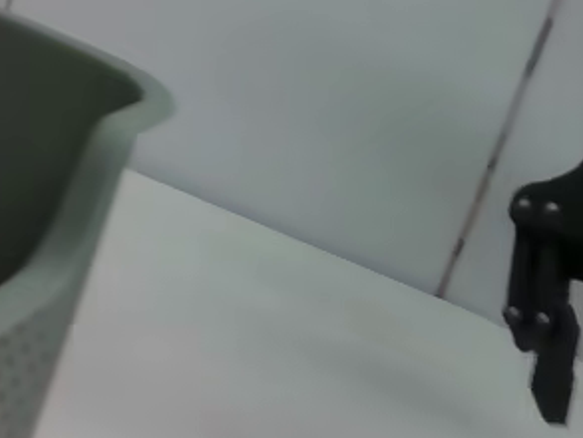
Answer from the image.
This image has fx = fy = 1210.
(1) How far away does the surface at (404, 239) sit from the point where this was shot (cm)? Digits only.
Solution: 89.3
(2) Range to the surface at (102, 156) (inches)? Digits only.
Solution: 11.7
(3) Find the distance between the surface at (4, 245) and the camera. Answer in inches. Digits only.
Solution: 15.2
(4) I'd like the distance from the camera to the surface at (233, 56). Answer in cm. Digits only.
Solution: 89.2
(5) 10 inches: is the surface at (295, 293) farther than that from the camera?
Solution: yes
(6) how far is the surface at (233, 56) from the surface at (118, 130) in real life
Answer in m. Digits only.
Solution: 0.597
